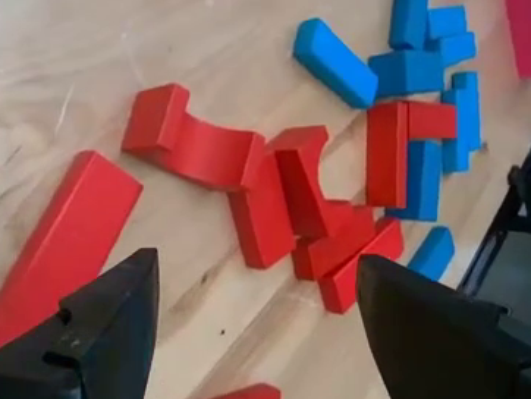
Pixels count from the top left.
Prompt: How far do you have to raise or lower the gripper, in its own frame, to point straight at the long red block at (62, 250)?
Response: 3.0 cm down

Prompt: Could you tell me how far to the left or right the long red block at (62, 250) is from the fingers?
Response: 7.3 cm to the left

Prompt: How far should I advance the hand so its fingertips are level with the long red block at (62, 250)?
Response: 7.4 cm

